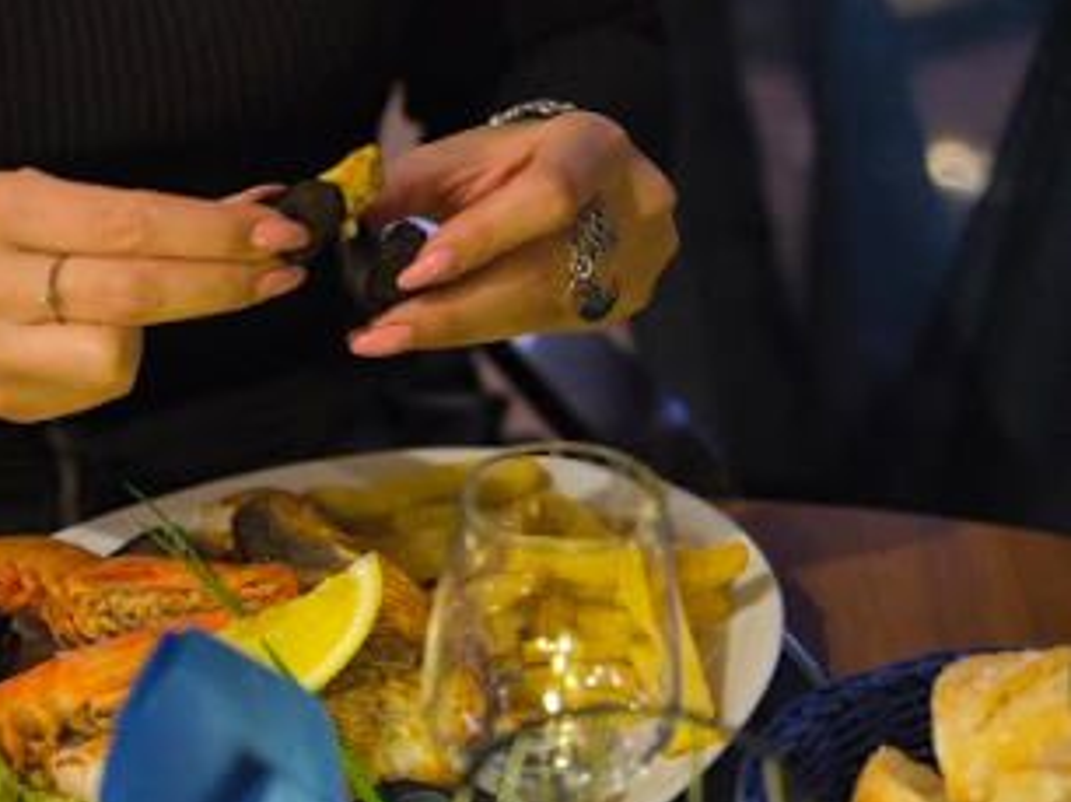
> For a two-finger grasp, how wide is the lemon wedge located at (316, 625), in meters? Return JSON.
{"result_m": 0.028}
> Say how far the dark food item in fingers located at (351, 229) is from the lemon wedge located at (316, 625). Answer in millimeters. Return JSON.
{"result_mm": 175}
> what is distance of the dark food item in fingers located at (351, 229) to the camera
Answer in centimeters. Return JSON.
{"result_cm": 137.7}
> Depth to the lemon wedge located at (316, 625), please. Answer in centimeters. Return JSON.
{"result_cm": 127.5}
